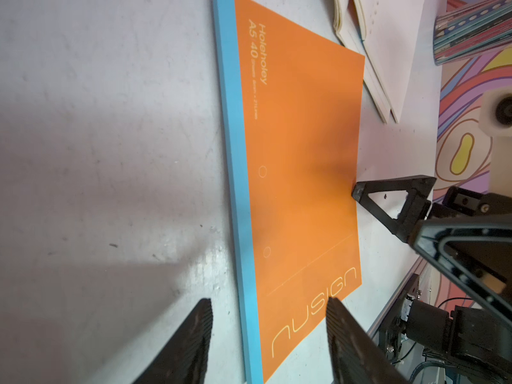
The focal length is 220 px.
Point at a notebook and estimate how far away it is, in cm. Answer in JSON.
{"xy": [290, 77], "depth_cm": 14.2}
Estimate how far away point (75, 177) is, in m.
0.07
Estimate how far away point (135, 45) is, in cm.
8.2
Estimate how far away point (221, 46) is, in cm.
10.5
